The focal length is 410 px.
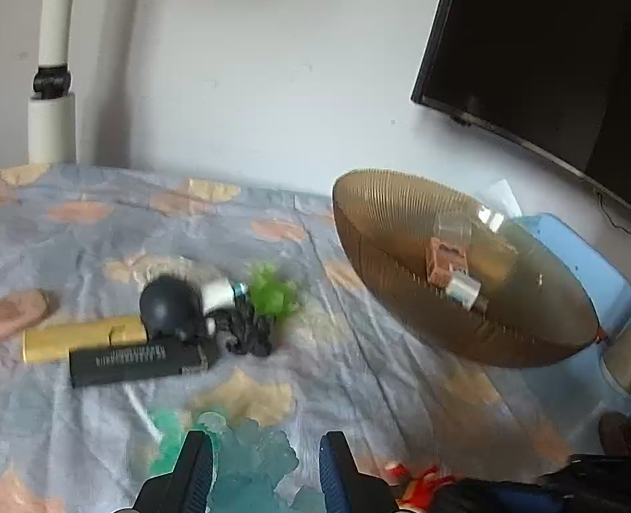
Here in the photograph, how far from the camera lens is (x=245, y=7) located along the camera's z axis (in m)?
0.374

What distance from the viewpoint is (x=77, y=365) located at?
0.192 metres

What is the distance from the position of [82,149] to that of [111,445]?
0.355 metres

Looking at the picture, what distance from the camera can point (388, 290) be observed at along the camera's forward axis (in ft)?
0.892

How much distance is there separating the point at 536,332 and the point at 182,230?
1.127 feet

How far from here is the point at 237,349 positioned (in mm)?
246

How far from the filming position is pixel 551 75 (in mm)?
388

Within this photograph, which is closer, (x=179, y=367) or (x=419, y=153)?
(x=179, y=367)

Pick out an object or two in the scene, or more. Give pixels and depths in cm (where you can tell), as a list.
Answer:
- white lamp post (55, 121): 30.0 cm
- dark screen (580, 28)
- pink case (8, 317): 20.7 cm
- gold bar (85, 340): 21.1 cm
- pale blue translucent spiky toy (258, 503): 10.7 cm

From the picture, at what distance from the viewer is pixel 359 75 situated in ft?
1.481

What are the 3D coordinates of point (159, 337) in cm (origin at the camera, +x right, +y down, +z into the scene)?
(-9.4, 4.7, 23.0)

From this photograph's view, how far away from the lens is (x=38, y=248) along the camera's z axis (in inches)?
10.41

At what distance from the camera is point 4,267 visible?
0.241 m

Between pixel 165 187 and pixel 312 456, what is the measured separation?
29.0 cm

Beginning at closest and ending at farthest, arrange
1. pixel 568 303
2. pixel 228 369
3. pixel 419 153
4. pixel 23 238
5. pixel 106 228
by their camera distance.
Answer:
1. pixel 228 369
2. pixel 23 238
3. pixel 106 228
4. pixel 568 303
5. pixel 419 153

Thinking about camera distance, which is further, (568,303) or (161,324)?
(568,303)

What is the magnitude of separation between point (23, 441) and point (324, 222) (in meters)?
0.355

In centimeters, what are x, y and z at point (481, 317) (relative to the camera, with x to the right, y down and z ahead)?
(10.1, 3.3, 23.2)
